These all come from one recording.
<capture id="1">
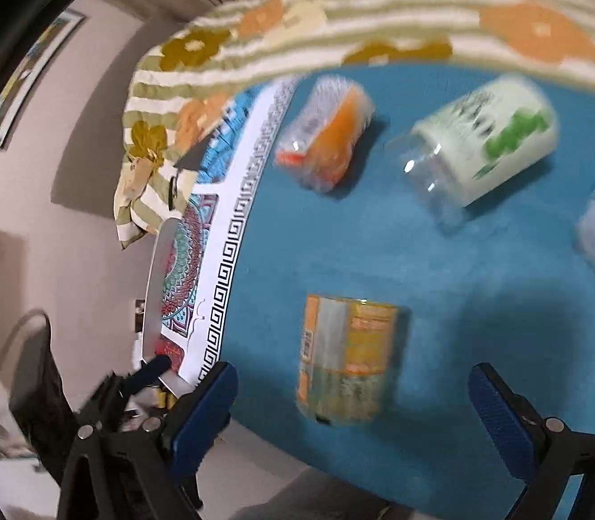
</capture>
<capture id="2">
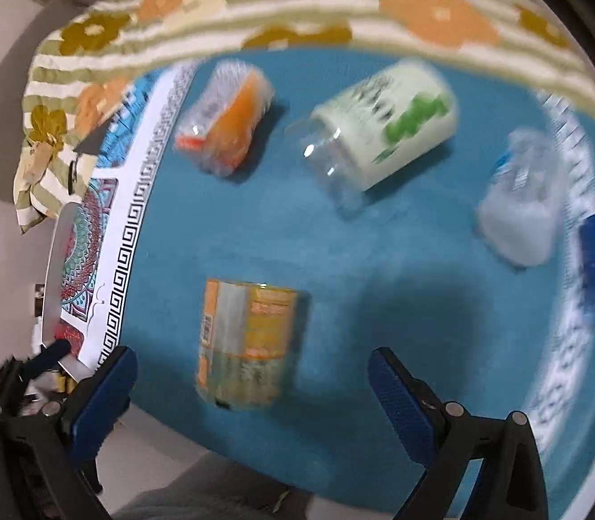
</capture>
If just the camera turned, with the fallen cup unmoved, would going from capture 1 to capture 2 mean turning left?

no

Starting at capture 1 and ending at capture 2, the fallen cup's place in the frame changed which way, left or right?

left

